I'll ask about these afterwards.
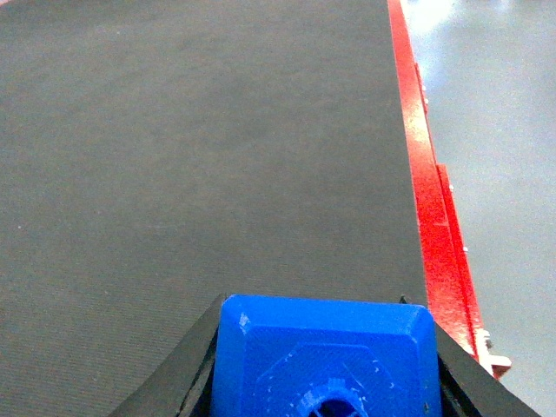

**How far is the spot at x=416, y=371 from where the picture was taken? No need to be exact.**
~6 centimeters

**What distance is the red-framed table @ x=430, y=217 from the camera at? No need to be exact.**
~34 centimeters

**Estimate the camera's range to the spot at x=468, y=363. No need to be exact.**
~7 centimeters

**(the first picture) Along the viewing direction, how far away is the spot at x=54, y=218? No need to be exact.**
~40 centimeters

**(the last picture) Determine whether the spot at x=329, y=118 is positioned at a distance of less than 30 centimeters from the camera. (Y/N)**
N

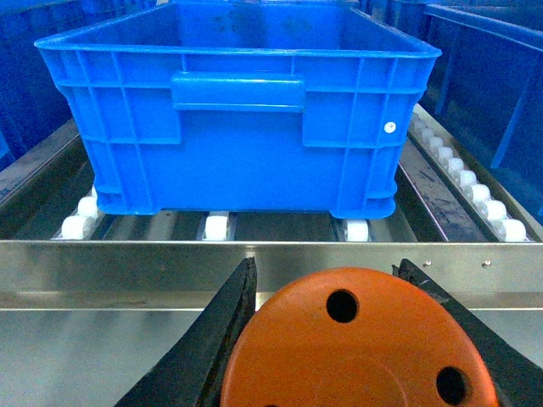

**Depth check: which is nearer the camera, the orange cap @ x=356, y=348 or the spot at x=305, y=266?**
the orange cap @ x=356, y=348

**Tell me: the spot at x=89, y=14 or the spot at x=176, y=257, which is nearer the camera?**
the spot at x=176, y=257

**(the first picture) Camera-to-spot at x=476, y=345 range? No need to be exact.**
~25 centimeters

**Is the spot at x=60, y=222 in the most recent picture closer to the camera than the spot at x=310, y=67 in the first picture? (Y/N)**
Y

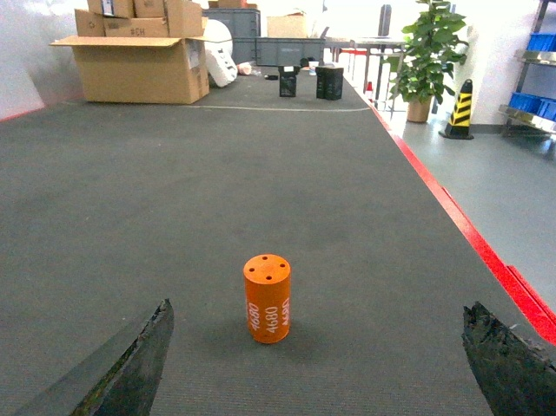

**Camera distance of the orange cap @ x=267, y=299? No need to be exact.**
~32 centimeters

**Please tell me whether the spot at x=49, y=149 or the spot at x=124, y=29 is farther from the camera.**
the spot at x=124, y=29

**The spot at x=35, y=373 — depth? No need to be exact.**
~31 centimeters

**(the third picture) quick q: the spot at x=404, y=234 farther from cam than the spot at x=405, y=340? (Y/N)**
Y

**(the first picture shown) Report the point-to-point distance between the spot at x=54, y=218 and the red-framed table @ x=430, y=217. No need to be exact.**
~41 centimeters

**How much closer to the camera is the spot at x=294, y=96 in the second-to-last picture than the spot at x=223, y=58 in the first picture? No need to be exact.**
42 centimeters

